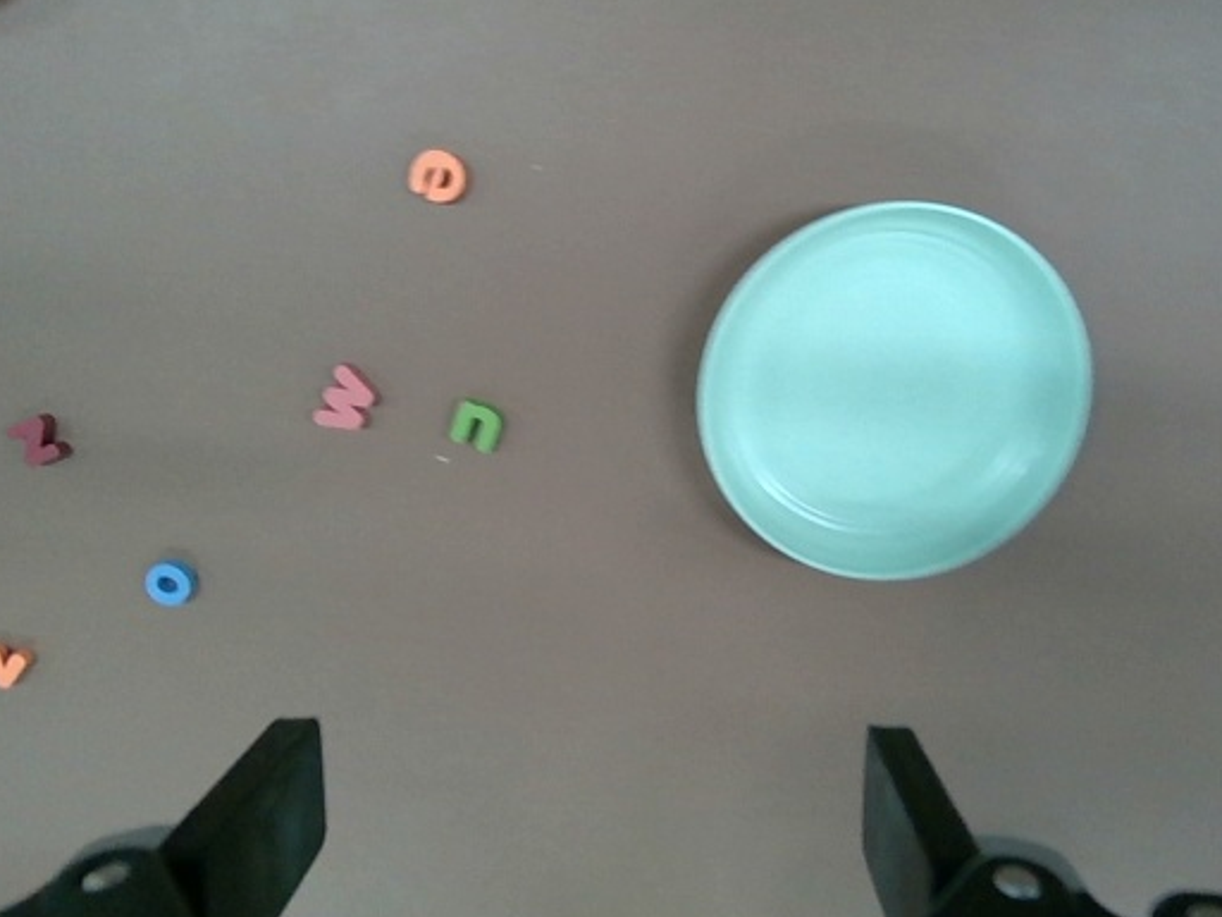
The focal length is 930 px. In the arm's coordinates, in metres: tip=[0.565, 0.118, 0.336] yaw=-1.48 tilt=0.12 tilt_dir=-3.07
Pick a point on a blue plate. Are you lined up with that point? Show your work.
Blue plate: pixel (898, 364)
Spot straight below the gripper: (636, 372)
Offset right in the image ≈ 0.138 m
Offset up in the image ≈ 0.005 m
Image right, in the arm's axes = (cos(yaw), sin(yaw)) = (cos(-1.48), sin(-1.48)) = (0.091, -0.996)
Image up, in the arm's axes = (-sin(yaw), cos(yaw)) = (0.996, 0.091)
Move = offset right × image right + offset up × image up = 0.138 × (0.091, -0.996) + 0.005 × (0.996, 0.091) = (0.018, -0.137) m
Goal = tip + move = (0.565, 0.118) + (0.018, -0.137) = (0.583, -0.019) m
Length of the move = √(0.018² + (-0.137)²) = 0.138 m
Lined up (within 0.02 m)? 0.138 ≥ 0.02, so no
